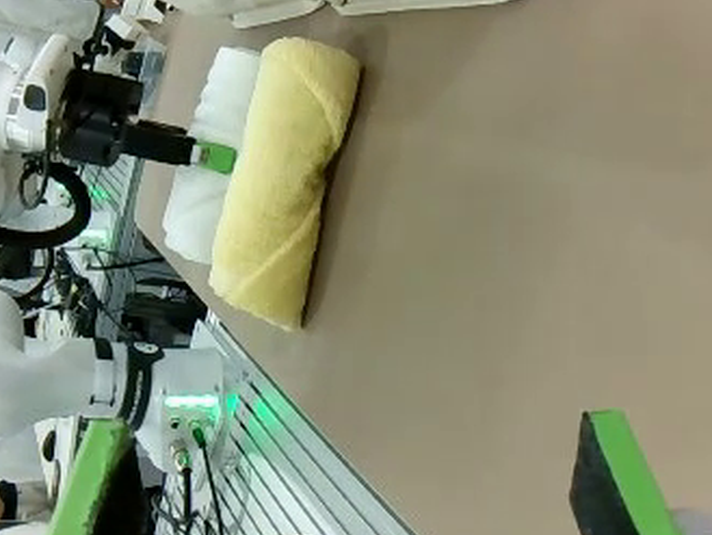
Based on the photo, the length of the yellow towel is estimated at 21.2 cm.
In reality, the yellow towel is 7.2 cm wide.
